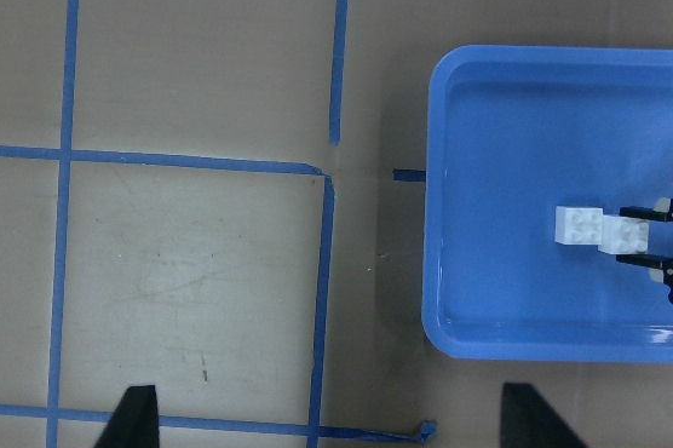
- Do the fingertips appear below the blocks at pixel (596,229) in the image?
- Yes
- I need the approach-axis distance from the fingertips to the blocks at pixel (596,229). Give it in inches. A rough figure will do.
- Approx. 13 in
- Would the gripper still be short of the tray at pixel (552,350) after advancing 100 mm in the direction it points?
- Yes
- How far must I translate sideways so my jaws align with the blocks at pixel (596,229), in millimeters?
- Right: 251 mm
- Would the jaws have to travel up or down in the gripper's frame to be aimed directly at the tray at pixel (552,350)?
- Down
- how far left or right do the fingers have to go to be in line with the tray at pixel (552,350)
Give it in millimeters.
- Right: 213 mm
